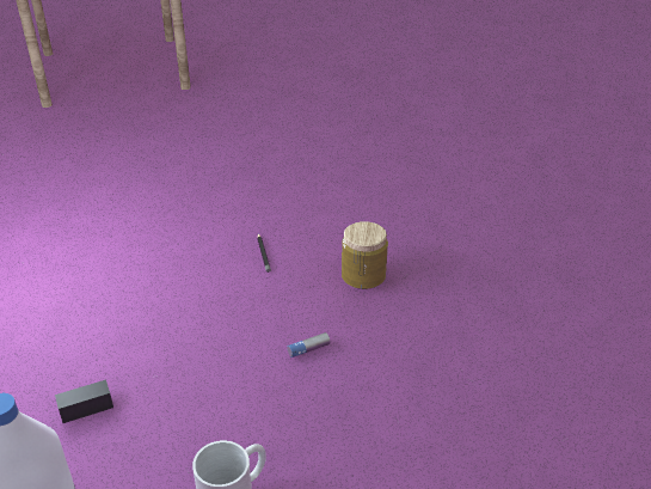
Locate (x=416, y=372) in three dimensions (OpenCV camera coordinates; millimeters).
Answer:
(145, 205, 1201)

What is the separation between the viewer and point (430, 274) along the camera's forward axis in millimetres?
1408

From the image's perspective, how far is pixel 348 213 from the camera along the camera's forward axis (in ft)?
5.164

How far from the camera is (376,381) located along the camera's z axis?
118.3 centimetres

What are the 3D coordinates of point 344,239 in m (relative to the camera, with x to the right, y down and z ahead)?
(0.034, -0.008, 1.339)

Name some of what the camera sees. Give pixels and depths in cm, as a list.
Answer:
- battery (308, 344): 122.4 cm
- mug (223, 469): 99.5 cm

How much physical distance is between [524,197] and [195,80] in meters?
1.012

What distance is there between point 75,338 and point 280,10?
66.30 inches

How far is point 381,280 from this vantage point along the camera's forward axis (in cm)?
137.0

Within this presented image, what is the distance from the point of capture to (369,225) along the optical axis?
1360 mm

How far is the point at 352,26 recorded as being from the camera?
2465mm

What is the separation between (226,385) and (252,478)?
0.205 metres

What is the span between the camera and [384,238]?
4.353 ft

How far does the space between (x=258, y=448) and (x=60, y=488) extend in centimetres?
27.7

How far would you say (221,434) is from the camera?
109.2cm
